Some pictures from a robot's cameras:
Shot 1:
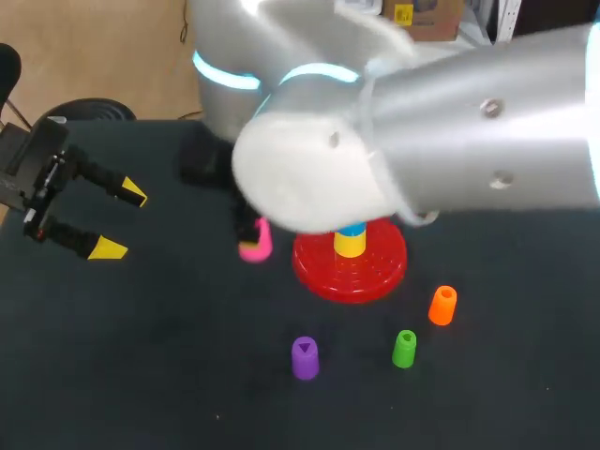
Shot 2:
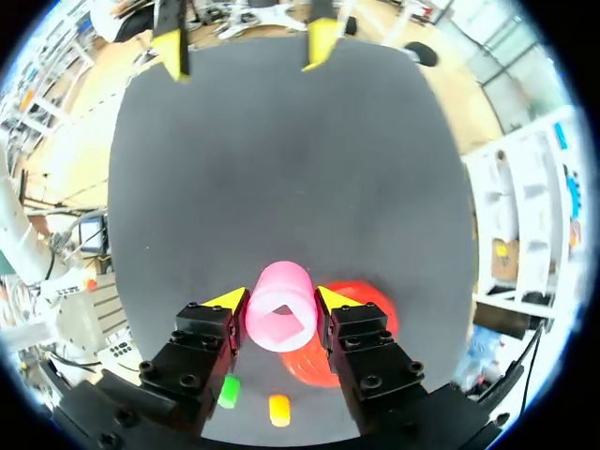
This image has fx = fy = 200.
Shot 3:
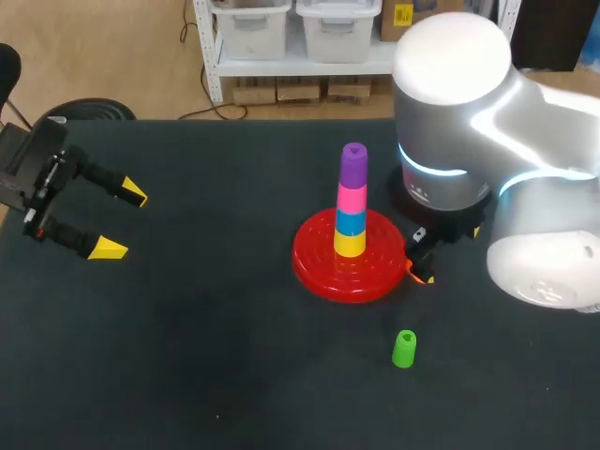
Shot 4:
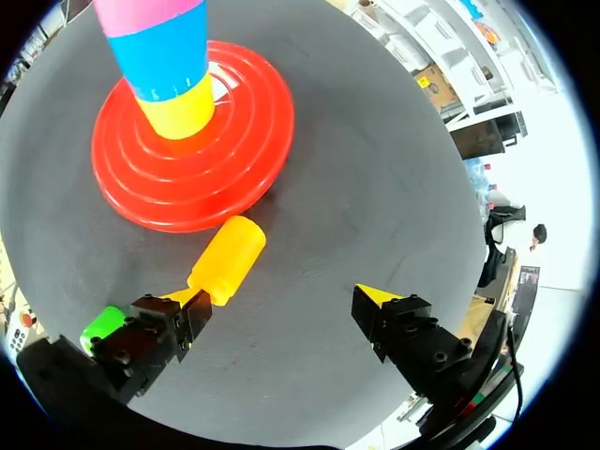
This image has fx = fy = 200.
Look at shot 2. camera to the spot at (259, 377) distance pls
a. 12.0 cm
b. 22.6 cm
b
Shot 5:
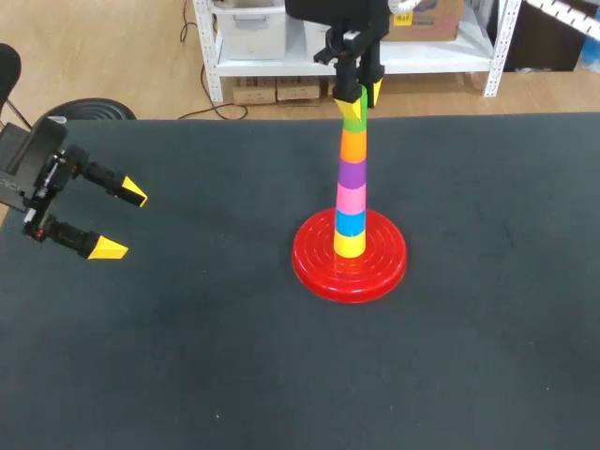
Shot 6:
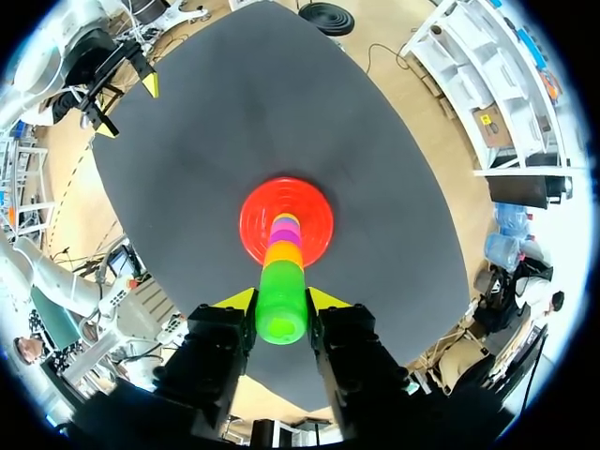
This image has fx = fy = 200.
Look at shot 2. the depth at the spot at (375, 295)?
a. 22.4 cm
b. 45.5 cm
a
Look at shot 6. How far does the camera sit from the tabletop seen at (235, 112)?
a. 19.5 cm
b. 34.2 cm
b
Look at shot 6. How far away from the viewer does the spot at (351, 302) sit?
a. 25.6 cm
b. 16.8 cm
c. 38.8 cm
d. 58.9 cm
c
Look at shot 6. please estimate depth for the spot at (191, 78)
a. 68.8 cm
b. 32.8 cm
b
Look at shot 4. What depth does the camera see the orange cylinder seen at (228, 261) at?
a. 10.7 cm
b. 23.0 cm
a
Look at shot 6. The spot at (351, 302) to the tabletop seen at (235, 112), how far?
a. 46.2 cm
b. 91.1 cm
a
